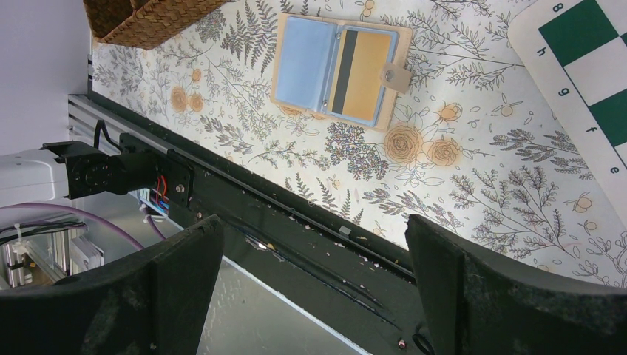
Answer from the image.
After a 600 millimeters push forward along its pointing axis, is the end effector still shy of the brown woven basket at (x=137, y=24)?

no

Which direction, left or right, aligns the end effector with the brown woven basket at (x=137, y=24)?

left

